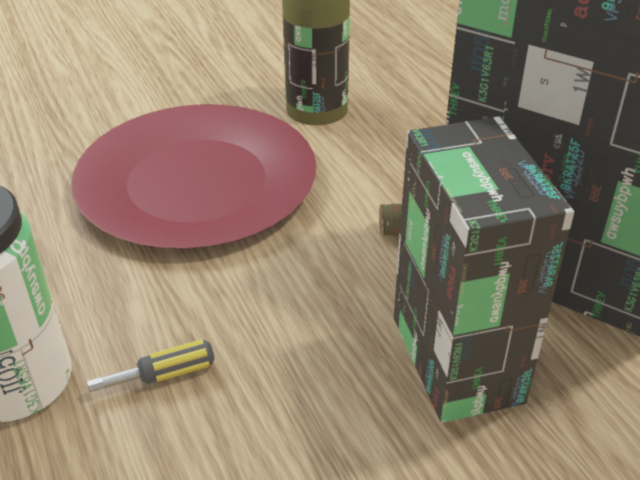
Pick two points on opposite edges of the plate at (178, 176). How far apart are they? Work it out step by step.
Actual size ≈ 21.4 cm
Edge pixels: (71, 187), (316, 164)
Apparent size = sqrt((316 - 71)^2 + (187 - 164)^2) = 246 px
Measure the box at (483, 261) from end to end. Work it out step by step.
Actual size ≈ 19.4 cm
Edge pixels: (472, 415), (494, 117)
Apparent size = sqrt((494 - 472)^2 + (415 - 117)^2) = 299 px
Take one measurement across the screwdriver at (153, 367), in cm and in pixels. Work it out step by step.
Actual size ≈ 8.5 cm
Edge pixels: (88, 386), (212, 351)
Apparent size = sqrt((212 - 88)^2 + (386 - 351)^2) = 129 px
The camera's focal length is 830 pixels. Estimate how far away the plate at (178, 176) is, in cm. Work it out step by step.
Distance = focal length * actual size / apparent size = 830 * 21.4 / 246 = 72.2 cm
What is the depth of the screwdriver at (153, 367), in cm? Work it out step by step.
Distance = focal length * actual size / apparent size = 830 * 8.5 / 129 = 54.7 cm
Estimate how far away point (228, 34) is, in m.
0.962
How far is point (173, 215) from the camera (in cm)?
70.4
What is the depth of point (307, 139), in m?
0.797
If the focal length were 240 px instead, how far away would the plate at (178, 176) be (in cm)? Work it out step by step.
Distance = focal length * actual size / apparent size = 240 * 21.4 / 246 = 20.9 cm
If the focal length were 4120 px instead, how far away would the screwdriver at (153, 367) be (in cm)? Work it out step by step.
Distance = focal length * actual size / apparent size = 4120 * 8.5 / 129 = 271.5 cm
